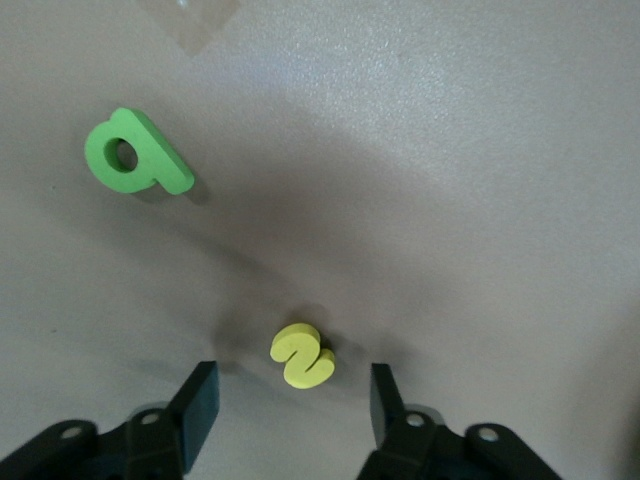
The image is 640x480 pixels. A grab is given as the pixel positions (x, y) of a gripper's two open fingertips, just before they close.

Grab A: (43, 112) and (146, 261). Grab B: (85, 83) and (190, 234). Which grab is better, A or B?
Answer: B

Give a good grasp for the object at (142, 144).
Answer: [[92, 203], [193, 122]]

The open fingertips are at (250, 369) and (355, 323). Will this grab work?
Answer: Yes

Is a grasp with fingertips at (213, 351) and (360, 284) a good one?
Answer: No

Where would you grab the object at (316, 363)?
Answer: [[259, 376], [347, 325]]

